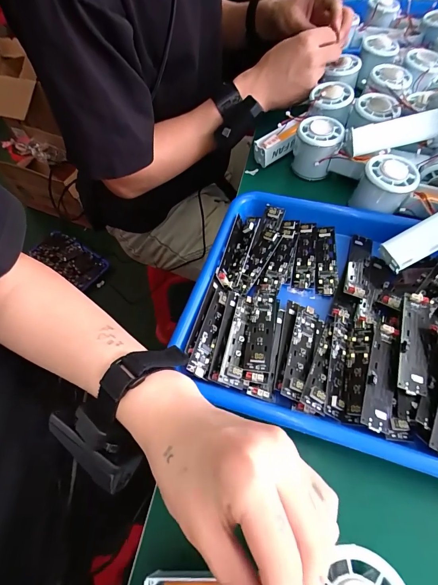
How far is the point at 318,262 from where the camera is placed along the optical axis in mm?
351

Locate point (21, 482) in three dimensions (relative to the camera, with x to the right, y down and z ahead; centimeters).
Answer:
(-16.4, 15.8, 26.5)

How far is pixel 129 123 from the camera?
0.402 meters

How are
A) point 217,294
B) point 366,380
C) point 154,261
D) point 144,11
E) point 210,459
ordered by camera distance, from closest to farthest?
point 210,459, point 366,380, point 217,294, point 144,11, point 154,261

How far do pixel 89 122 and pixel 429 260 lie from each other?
0.421 metres

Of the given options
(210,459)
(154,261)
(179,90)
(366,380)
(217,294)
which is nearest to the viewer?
(210,459)

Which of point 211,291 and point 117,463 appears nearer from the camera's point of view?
point 117,463

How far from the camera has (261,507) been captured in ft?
0.476

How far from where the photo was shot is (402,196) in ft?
1.151

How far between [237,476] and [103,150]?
1.324 feet

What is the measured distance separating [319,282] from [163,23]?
0.377 metres

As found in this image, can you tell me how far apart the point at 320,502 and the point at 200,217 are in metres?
0.505

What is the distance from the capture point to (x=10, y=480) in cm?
26.1

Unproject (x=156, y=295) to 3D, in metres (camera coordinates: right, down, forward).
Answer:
(-0.165, 0.008, 0.839)

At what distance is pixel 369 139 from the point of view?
37.9 centimetres

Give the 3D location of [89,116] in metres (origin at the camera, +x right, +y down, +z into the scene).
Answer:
(-0.153, -0.208, 0.377)

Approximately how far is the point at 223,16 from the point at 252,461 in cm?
77.5

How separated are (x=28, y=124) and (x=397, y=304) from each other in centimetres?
164.2

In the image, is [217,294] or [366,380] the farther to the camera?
[217,294]

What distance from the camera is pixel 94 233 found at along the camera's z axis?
1444mm

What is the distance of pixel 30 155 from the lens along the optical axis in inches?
49.67

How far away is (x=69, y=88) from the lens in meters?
0.352

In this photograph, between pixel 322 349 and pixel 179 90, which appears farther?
pixel 179 90
